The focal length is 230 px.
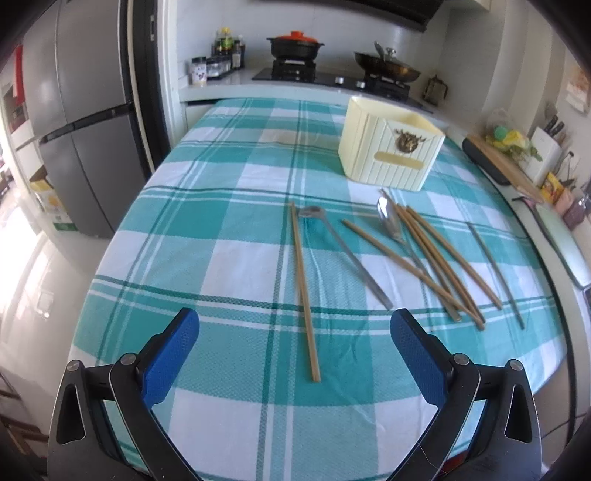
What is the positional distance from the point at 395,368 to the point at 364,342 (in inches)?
1.71

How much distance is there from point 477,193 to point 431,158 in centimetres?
26.2

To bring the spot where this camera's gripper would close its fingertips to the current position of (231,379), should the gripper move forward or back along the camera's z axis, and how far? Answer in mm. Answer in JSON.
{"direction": "forward", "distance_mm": 38}

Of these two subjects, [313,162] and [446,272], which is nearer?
[446,272]

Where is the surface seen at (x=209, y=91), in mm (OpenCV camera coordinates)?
(-285, -522, 610)

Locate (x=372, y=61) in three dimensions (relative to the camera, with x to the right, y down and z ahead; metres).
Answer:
(0.326, -0.757, 0.675)

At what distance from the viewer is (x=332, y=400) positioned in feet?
0.534

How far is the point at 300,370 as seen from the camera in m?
0.180

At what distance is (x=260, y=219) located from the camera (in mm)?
295

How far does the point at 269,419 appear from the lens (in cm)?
14.8

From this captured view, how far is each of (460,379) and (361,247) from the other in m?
0.235

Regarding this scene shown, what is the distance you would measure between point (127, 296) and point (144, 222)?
117 mm

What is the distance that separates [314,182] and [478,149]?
0.645 m

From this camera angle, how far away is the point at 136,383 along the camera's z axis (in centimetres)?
5.1

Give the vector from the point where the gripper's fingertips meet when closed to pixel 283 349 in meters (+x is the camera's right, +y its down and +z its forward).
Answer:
(-0.009, 0.060, 0.062)

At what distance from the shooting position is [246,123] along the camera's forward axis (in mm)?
508

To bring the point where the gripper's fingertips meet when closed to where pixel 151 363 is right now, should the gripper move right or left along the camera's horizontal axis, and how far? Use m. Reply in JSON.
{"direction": "left", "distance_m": 0.051}

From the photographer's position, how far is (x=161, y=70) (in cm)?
47.0

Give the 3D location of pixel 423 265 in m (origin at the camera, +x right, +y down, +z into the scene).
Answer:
(0.173, 0.027, 0.269)

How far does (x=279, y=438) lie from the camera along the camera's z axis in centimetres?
13.7

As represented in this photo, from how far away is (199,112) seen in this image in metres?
0.673

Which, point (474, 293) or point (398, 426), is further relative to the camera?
point (474, 293)

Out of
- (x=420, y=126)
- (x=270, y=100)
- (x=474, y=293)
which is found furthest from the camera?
(x=270, y=100)

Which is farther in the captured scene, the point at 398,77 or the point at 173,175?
the point at 398,77

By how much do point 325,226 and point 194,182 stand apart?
8.63 inches

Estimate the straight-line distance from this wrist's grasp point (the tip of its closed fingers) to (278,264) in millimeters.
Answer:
125

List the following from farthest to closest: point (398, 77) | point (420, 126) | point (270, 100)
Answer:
point (398, 77) → point (270, 100) → point (420, 126)
